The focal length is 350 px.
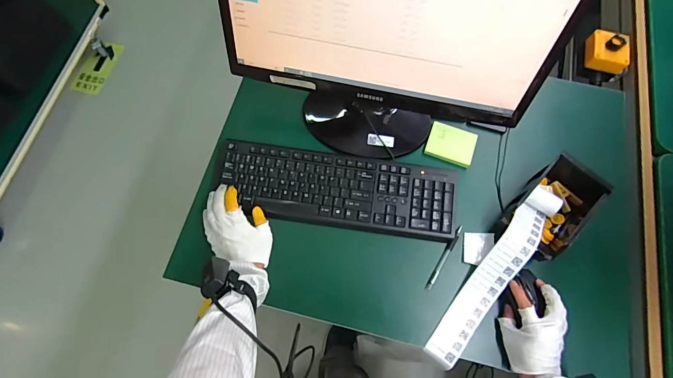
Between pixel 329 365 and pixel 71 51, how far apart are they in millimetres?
1531

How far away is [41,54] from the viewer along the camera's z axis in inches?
53.06

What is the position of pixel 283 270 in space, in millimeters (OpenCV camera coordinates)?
(-95, 149, 640)

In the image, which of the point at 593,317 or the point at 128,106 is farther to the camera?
the point at 128,106

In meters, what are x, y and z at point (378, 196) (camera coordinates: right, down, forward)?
(0.073, 0.012, 0.613)

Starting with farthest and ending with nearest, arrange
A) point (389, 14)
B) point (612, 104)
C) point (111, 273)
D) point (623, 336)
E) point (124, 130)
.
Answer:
1. point (124, 130)
2. point (111, 273)
3. point (612, 104)
4. point (623, 336)
5. point (389, 14)

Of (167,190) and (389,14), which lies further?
(167,190)

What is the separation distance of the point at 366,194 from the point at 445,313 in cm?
23.1

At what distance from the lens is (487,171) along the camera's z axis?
0.64 m

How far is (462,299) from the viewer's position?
567 millimetres

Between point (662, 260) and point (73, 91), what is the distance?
6.147 ft

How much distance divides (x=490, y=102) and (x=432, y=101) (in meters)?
0.09

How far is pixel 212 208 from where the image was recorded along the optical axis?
570 mm

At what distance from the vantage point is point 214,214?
0.57 meters

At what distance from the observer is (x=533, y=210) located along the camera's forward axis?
1.969 feet

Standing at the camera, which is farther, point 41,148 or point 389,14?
point 41,148

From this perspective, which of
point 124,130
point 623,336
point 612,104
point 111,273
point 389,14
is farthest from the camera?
point 124,130

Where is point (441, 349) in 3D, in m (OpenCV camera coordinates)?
(0.164, 0.250, 0.550)

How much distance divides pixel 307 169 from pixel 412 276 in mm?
255

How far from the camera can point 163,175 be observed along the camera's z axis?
1375mm

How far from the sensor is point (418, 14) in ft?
1.56

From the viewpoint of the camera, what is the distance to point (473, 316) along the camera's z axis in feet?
1.85

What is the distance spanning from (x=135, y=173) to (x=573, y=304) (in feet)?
4.59
